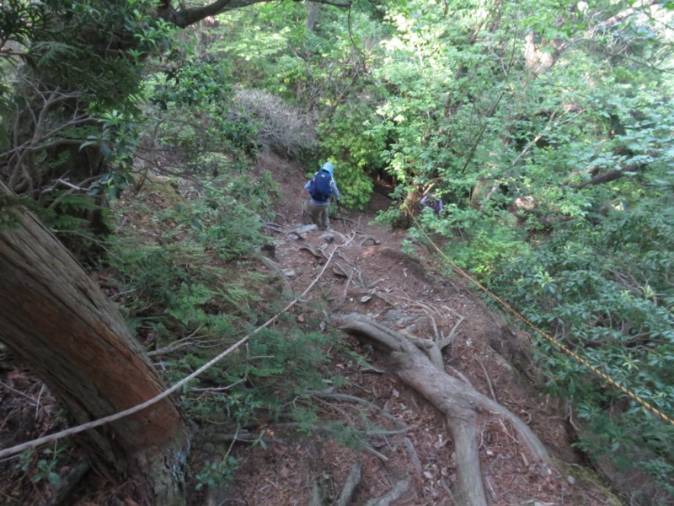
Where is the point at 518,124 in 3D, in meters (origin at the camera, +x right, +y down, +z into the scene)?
(3.63, -2.57, 7.88)

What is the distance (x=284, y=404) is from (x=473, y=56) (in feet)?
24.2

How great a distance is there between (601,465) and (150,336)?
4572 mm

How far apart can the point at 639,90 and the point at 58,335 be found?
32.4 feet

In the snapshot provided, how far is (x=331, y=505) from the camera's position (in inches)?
122

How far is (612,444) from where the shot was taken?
11.7ft

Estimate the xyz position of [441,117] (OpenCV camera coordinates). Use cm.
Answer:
(231, -300, 873)

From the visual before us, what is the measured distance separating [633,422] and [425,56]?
8.74m

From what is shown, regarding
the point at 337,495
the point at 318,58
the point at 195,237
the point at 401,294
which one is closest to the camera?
the point at 337,495

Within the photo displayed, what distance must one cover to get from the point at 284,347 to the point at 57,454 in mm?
1851

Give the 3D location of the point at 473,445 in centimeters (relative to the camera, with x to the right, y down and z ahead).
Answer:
(131, 184, 375)

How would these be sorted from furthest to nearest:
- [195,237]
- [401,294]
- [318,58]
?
[318,58] > [401,294] > [195,237]

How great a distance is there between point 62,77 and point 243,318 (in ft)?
9.57

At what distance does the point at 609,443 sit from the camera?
3.64 m

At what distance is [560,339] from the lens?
4305 mm

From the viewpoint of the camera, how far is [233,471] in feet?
9.87

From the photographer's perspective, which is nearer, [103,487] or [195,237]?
[103,487]

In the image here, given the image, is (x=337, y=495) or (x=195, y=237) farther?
(x=195, y=237)

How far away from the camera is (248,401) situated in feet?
10.4

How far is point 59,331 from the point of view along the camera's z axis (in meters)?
1.92

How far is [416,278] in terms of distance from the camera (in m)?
7.56

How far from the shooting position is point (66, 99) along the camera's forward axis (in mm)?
3498

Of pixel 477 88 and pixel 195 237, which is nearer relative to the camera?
pixel 195 237
